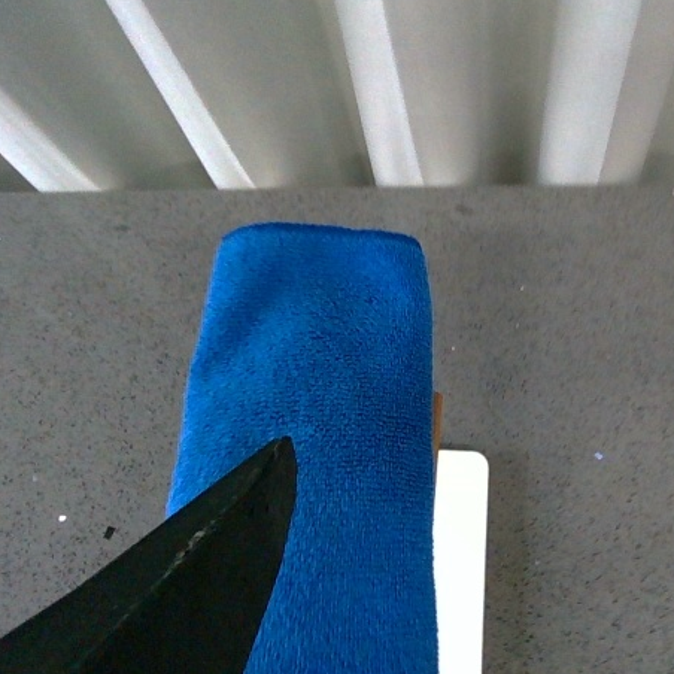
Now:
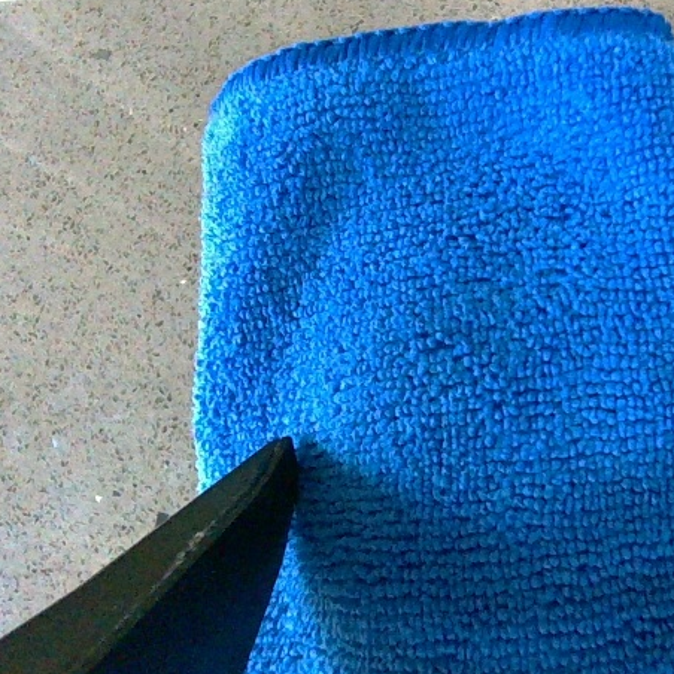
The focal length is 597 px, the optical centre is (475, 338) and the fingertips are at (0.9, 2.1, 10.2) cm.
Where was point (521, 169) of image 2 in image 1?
[356, 281]
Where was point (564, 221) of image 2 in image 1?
[370, 302]
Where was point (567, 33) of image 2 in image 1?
[380, 238]
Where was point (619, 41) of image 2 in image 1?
[397, 243]
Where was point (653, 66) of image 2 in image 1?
[409, 254]
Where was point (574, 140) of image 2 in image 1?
[378, 274]
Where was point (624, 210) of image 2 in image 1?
[393, 301]
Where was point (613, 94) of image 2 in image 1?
[393, 260]
